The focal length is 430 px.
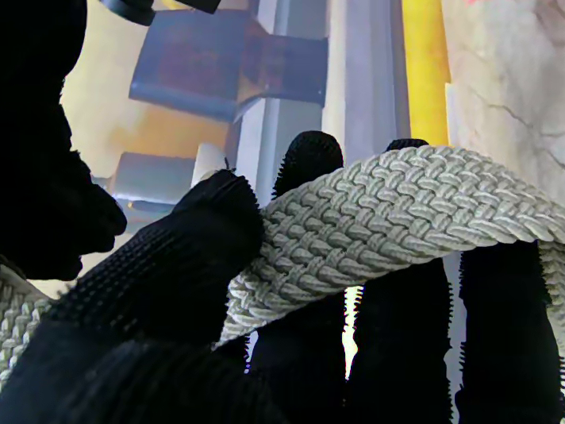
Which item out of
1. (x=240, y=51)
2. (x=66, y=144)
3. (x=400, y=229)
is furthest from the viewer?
(x=240, y=51)

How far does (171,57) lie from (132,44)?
0.06 metres

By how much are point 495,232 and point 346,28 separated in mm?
591

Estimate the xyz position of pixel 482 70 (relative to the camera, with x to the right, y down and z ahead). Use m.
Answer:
(0.224, -0.158, 0.475)

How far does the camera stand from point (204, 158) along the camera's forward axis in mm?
517

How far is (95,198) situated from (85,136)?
33.6cm

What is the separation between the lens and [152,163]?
0.51m

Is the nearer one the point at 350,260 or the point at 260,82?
the point at 350,260

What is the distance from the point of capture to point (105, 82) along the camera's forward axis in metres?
0.56

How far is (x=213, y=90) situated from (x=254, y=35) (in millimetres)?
112

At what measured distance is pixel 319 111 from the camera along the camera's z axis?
0.56 m

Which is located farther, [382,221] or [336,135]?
[336,135]

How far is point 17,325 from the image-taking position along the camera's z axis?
13.4 cm

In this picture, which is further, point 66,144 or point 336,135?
point 336,135

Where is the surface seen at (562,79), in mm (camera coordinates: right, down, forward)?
(209, -99, 316)

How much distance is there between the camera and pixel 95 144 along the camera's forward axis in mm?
515

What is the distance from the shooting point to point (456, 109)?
1.842 ft

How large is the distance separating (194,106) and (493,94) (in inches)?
13.64

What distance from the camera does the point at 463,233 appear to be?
9.3cm

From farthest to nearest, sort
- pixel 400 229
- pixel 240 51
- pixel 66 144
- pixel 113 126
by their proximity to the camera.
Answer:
1. pixel 240 51
2. pixel 113 126
3. pixel 66 144
4. pixel 400 229

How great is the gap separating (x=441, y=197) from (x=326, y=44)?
556 millimetres

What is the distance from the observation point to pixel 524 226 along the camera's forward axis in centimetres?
9.2

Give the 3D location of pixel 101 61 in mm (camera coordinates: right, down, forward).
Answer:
(-238, -198, 570)
